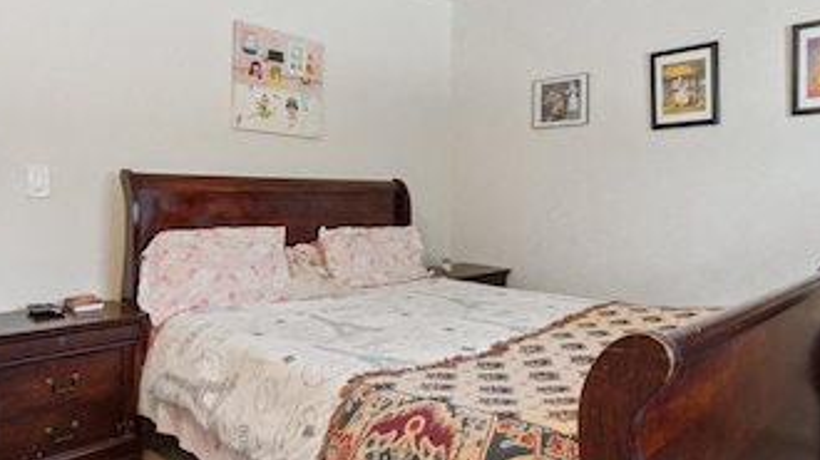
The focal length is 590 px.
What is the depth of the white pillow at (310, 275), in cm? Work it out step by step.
Edges: (310, 243), (310, 298)
Physical span ≈ 28.6 cm
Span in the image = 298 - 243 = 55 px
Distance from the camera = focal length * physical span / span in the image = 590 * 28.6 / 55 = 306.8 cm
